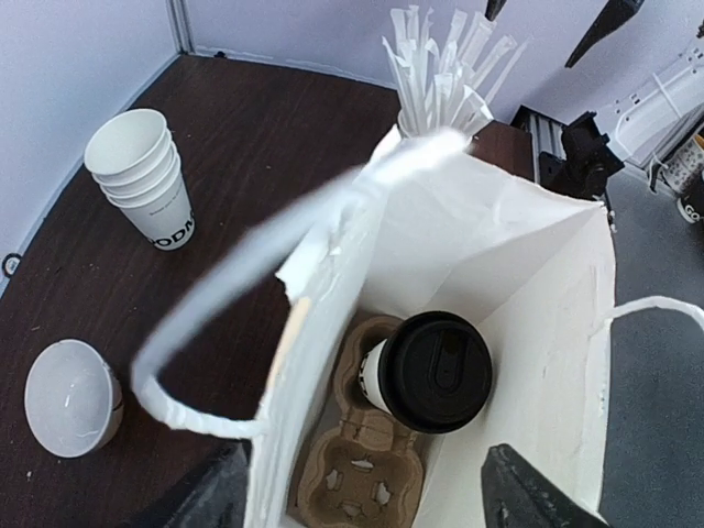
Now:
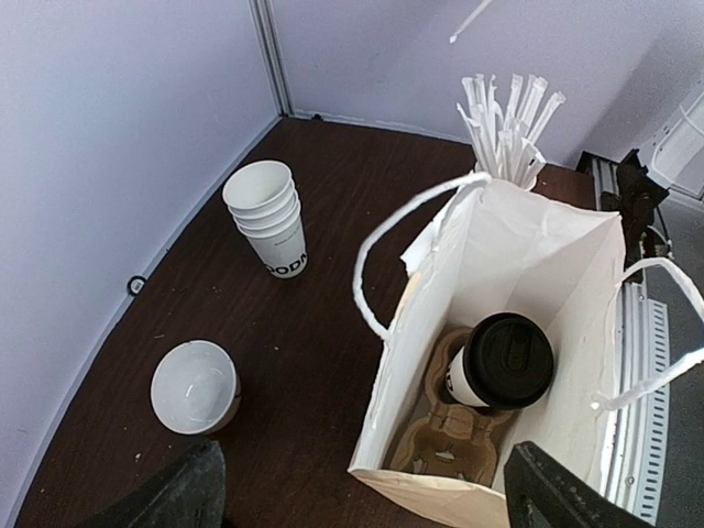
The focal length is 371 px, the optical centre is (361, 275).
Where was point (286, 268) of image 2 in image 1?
[168, 240]
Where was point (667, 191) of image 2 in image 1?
[622, 164]
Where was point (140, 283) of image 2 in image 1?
[15, 261]
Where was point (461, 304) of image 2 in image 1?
[376, 290]
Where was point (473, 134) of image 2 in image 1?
[400, 77]
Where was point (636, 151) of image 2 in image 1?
[592, 114]
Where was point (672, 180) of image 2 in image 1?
[631, 153]
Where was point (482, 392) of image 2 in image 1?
[404, 416]
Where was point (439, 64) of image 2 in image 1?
out of view
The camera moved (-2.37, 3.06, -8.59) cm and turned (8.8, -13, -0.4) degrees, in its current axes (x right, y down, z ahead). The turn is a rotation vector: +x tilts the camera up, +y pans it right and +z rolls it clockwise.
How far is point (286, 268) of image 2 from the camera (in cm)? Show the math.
Same point in image 1: (168, 240)
Lens distortion: too large to triangulate
Depth by eye ≈ 52.2 cm
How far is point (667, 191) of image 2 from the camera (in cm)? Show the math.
Same point in image 1: (622, 164)
Lens distortion: too large to triangulate
Depth by eye ≈ 39.6 cm
